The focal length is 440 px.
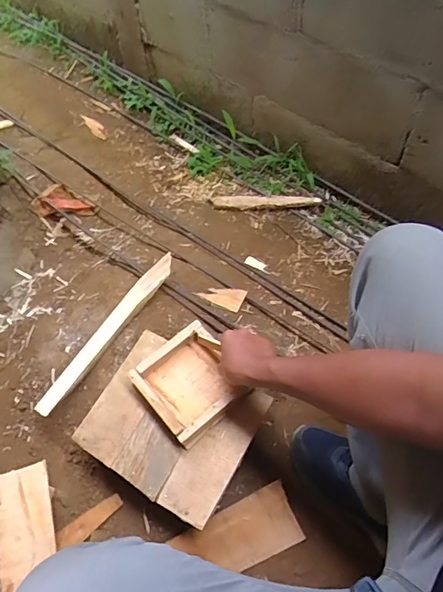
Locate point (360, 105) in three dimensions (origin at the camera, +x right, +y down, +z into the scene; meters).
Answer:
(0.280, -0.384, 0.880)

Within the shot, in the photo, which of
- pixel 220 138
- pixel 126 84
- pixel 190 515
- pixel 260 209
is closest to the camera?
pixel 190 515

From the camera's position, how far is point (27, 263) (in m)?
1.15

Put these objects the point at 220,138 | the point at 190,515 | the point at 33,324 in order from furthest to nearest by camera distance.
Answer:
the point at 220,138, the point at 33,324, the point at 190,515

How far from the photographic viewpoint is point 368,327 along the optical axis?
49.6 cm

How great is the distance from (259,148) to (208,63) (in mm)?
254

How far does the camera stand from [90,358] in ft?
2.86

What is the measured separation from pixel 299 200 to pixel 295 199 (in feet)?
0.03

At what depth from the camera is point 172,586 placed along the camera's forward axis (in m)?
0.39

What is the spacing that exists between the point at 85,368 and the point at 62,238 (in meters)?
0.49

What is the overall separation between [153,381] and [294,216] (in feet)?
1.94

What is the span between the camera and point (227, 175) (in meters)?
1.26

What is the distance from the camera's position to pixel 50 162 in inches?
52.44

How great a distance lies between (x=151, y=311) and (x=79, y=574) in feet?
1.94

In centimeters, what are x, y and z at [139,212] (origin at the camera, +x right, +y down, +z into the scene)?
(-23.3, -23.9, 124.4)

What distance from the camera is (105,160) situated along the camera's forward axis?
1.35 m

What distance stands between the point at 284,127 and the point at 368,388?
0.84m

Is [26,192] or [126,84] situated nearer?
[26,192]

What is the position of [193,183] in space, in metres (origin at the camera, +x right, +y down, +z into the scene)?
(-0.084, -0.335, 1.299)

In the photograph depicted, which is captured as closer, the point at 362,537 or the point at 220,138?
the point at 362,537

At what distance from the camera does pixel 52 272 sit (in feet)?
3.64

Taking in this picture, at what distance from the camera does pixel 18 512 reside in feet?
2.51

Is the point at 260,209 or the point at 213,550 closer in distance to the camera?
the point at 213,550
